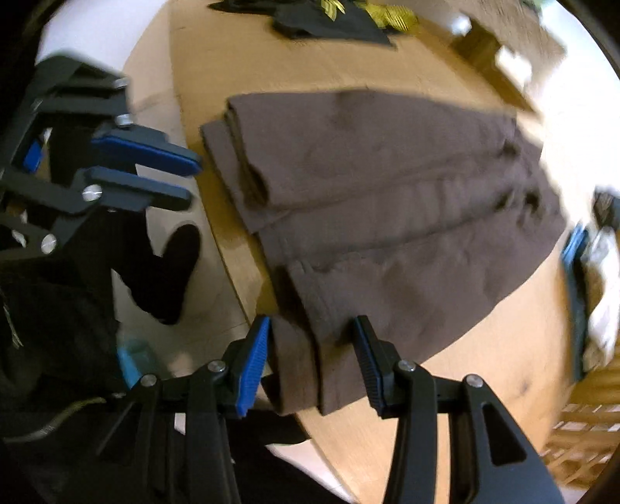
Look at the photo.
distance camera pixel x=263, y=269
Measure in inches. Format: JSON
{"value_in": 5.7}
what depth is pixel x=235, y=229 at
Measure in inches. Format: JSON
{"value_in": 5.7}
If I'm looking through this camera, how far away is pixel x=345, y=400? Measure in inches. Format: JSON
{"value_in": 4.7}
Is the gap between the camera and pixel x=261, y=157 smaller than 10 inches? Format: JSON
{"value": true}
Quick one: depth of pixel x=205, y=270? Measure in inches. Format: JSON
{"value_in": 24.3}
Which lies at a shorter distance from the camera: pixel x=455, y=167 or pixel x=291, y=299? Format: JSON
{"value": "pixel x=291, y=299"}
